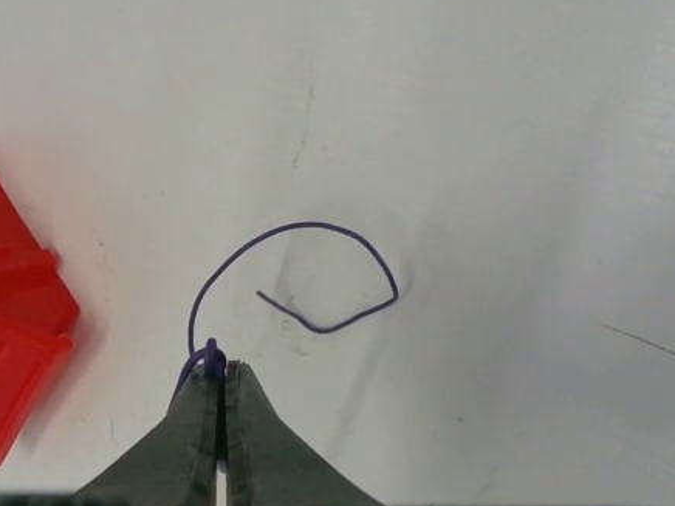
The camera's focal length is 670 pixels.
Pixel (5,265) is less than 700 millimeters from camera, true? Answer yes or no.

Yes

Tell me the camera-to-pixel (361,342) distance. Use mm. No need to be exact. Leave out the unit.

248

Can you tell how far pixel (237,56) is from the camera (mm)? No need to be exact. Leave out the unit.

267

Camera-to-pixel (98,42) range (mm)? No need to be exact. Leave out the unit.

312

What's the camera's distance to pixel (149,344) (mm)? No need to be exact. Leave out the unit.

311

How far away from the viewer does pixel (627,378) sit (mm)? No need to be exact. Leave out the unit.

202

